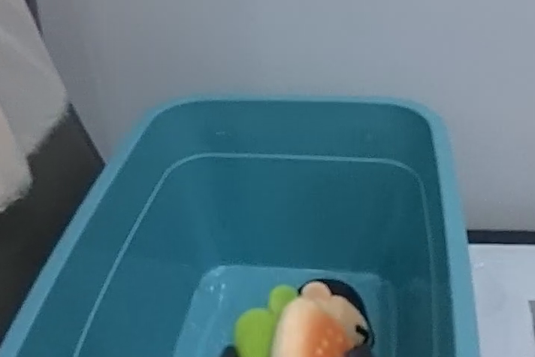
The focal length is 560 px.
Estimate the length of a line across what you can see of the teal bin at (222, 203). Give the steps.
Actual span ≈ 20.1 cm
Edges: (48, 261), (466, 244)
Span in the image = √((466 − 48)² + (261 − 244)²) = 418 px
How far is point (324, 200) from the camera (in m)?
0.404
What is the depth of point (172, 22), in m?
0.381
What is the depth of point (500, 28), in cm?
36.1
